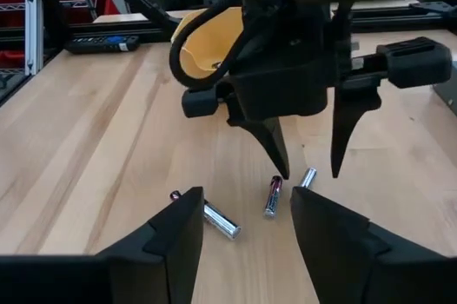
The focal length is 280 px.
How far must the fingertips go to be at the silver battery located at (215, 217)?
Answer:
around 5 in
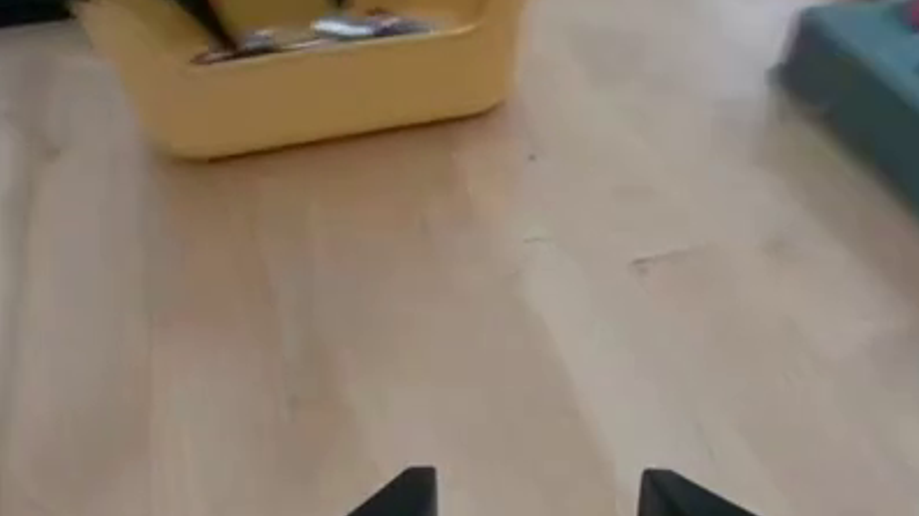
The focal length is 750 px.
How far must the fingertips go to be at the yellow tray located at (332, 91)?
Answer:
around 11 in
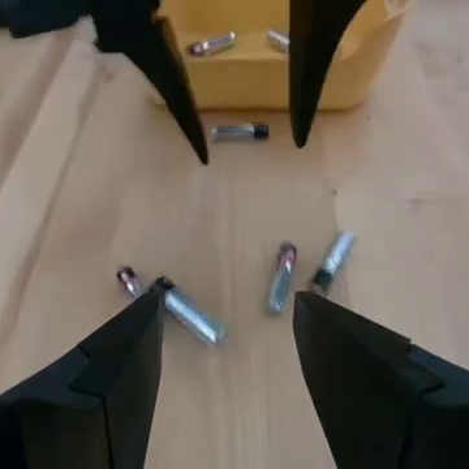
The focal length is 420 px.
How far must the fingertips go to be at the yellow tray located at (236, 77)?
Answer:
around 9 in
